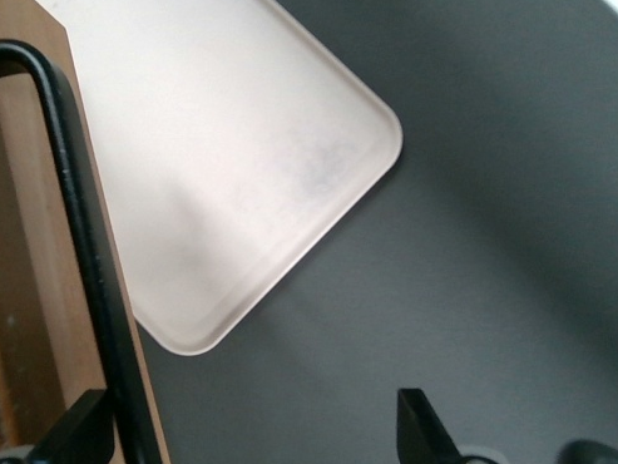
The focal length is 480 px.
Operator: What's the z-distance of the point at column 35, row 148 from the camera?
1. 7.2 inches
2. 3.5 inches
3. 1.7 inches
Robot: 1
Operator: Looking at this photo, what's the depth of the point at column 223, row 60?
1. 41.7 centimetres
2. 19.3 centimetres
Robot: 1
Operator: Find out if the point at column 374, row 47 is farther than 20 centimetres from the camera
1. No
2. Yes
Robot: 2
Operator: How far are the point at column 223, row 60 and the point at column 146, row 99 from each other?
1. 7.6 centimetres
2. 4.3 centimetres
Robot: 1
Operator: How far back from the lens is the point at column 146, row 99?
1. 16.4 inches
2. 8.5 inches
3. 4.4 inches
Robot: 1
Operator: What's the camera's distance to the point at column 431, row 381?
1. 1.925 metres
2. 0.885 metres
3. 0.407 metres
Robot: 3
